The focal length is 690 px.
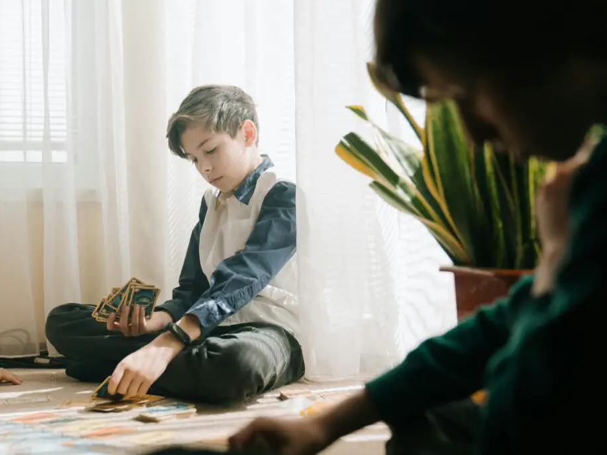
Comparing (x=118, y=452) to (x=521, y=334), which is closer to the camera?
(x=521, y=334)

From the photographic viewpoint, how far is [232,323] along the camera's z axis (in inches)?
67.8

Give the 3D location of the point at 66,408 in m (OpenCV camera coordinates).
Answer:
(-0.49, 0.37, 1.43)

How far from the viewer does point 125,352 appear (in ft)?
5.59

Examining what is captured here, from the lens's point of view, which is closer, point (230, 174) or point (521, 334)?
point (521, 334)

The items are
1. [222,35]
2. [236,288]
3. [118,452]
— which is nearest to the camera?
[118,452]

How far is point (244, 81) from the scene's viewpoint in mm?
2046

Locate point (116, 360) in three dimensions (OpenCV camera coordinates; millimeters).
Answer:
(-464, 331, 1721)

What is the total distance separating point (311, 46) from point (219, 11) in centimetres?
46

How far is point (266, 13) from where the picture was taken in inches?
79.1

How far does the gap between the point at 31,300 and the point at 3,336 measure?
138 mm

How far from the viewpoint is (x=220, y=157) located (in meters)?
1.73

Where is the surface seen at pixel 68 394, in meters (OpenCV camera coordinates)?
(-0.54, 0.38, 1.59)

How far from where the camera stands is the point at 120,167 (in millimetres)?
2099

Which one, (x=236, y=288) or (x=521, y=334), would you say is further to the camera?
(x=236, y=288)

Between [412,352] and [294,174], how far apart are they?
54.2 inches

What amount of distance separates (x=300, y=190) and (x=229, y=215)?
0.23m

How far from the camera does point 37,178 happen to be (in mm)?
2120

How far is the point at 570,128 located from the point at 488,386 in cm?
18

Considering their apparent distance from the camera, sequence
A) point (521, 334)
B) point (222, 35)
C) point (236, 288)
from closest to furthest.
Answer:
point (521, 334) < point (236, 288) < point (222, 35)

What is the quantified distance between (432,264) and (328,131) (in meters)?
0.41

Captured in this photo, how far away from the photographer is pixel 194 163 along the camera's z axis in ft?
6.00

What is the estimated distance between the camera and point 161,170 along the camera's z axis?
2.12 metres
